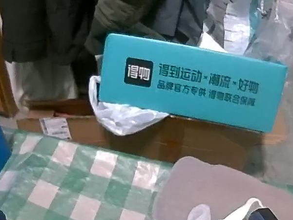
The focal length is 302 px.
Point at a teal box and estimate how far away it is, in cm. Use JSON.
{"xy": [189, 83], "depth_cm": 53.5}
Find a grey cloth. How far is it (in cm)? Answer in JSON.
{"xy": [218, 193], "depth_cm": 33.5}
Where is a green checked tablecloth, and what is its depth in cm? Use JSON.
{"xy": [62, 203], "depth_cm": 37.1}
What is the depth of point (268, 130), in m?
0.537
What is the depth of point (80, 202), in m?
0.375
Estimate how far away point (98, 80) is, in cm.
60.5
